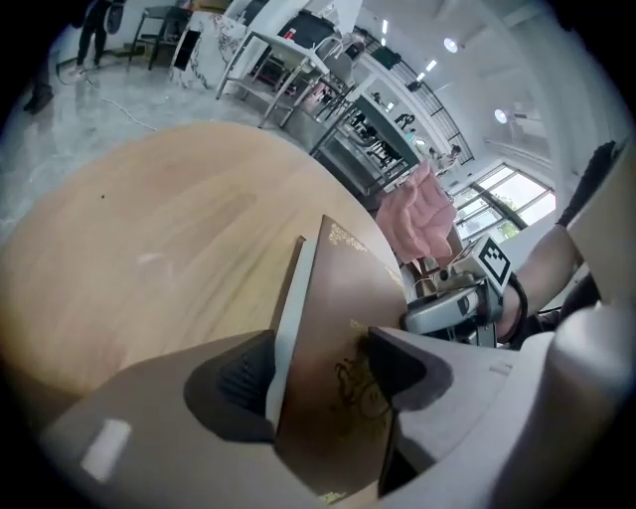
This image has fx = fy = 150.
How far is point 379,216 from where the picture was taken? 115.1 centimeters
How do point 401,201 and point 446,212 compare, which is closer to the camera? point 401,201
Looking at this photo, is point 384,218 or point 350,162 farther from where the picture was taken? point 350,162
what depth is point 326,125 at 131.6 centimeters
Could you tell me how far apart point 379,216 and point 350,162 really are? 75.3 centimeters
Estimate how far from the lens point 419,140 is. 495.0 centimeters
